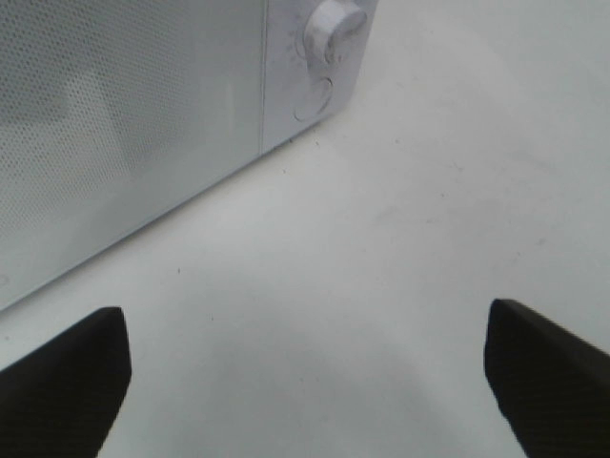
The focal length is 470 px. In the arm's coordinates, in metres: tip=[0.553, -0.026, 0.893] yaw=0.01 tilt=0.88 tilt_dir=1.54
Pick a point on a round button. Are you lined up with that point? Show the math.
Round button: pixel (312, 99)
Going straight down, the gripper lands at: (279, 413)
Error right in the picture ≈ 0.016 m
Error up in the picture ≈ 0.203 m
Picture right, in the arm's axes = (cos(yaw), sin(yaw)) = (cos(0.01), sin(0.01)) = (1.000, 0.010)
Picture up, in the arm's axes = (-sin(yaw), cos(yaw)) = (-0.010, 1.000)
Move = error right · picture right + error up · picture up = 0.016 · (1.000, 0.010) + 0.203 · (-0.010, 1.000) = (0.014, 0.203) m
Goal = tip + move = (0.553, -0.026) + (0.014, 0.203) = (0.567, 0.177) m
Length of the move = √(0.014² + 0.203²) = 0.203 m
Lined up (within 0.02 m)? 0.203 ≥ 0.02, so no
